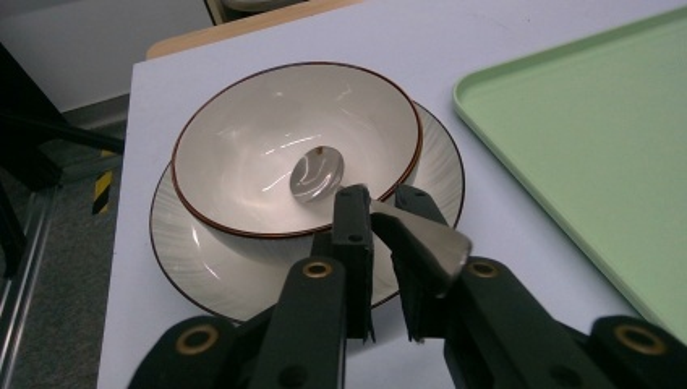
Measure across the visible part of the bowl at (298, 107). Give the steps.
True size ≈ 11.4 cm
Edges: (175, 189), (415, 110)
Size in the image = √((415 − 175)² + (189 − 110)²) = 253 px
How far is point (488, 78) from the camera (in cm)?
28.1
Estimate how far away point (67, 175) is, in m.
1.20
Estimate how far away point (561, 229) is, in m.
0.20
